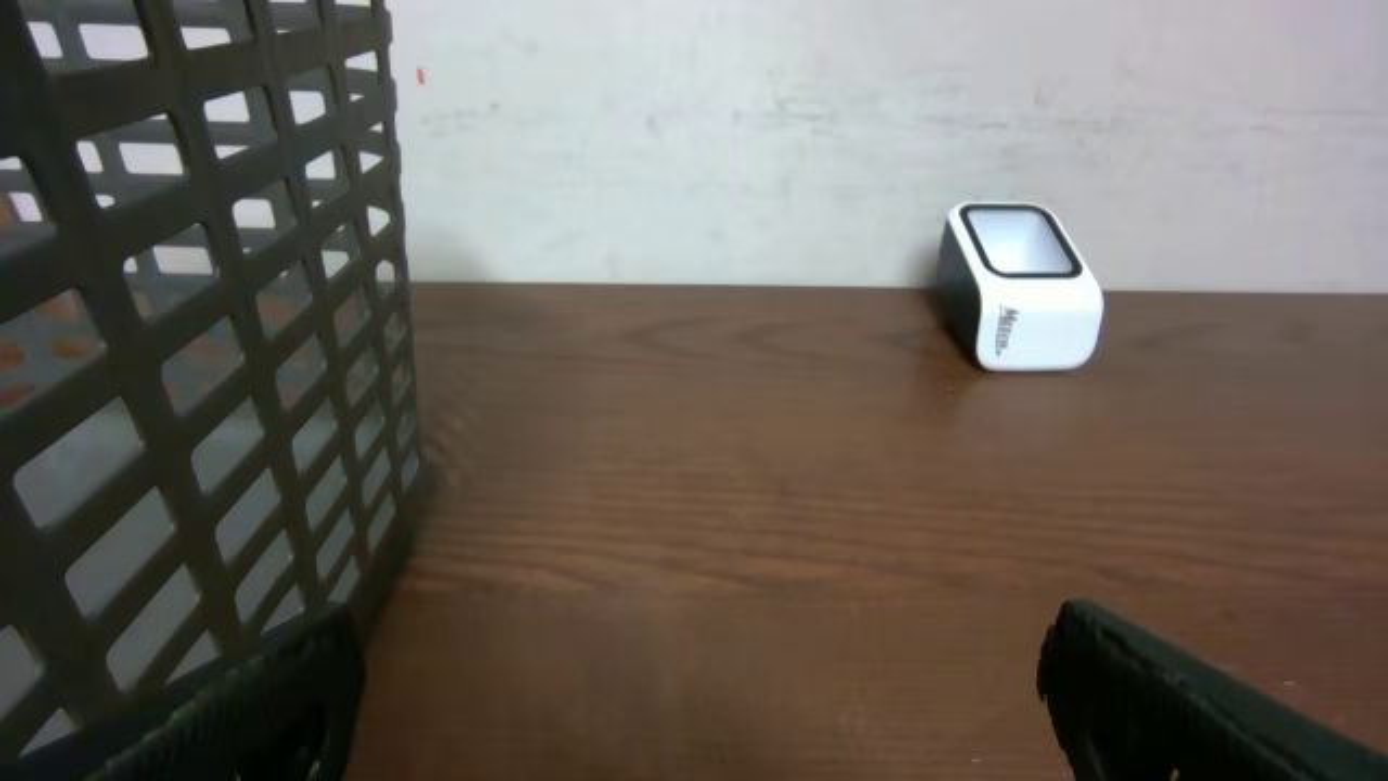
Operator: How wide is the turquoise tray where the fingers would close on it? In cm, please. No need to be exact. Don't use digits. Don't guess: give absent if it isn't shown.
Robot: absent
